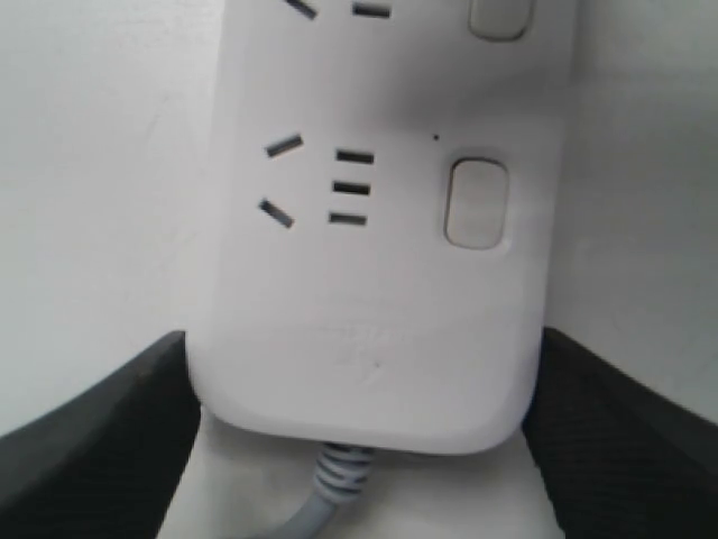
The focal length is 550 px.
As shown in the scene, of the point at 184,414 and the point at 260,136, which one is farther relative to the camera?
the point at 260,136

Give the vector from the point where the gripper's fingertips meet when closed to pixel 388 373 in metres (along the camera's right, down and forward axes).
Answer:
(0.004, -0.007, -0.014)

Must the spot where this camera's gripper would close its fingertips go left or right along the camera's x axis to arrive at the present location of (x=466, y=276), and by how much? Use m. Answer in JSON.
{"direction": "right", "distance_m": 0.019}

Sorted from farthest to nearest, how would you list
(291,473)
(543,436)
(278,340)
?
(291,473) > (278,340) > (543,436)

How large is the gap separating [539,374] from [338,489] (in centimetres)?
4.8

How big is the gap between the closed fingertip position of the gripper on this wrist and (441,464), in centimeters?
3.6

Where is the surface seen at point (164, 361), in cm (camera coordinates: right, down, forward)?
(-3.6, 2.2, 10.4)

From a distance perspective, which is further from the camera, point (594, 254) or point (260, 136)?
point (594, 254)

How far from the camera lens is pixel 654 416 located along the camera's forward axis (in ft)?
0.266

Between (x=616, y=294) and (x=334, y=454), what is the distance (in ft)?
0.269

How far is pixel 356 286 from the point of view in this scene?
10.5 cm

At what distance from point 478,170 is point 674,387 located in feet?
0.277

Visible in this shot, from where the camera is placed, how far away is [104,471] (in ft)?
0.216

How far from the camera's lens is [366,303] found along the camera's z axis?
0.346 ft

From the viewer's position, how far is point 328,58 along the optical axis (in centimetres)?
10.7

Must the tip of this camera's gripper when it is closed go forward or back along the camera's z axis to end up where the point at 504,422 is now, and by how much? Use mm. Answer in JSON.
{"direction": "back", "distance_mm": 25}

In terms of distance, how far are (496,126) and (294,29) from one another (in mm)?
43

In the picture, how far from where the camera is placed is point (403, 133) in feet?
0.350

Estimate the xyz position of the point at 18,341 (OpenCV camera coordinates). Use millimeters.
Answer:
(-85, 24, 140)

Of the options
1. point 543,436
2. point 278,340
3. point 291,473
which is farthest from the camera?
point 291,473

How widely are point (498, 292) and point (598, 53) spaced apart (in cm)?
7.8

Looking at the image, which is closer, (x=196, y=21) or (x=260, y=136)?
(x=260, y=136)

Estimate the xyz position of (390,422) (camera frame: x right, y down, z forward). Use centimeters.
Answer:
(0.6, 3.4, 10.5)

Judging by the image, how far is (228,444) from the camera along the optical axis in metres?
0.097

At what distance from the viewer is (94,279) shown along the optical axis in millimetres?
140

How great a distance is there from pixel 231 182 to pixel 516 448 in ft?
0.226

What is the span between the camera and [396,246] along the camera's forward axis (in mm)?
106
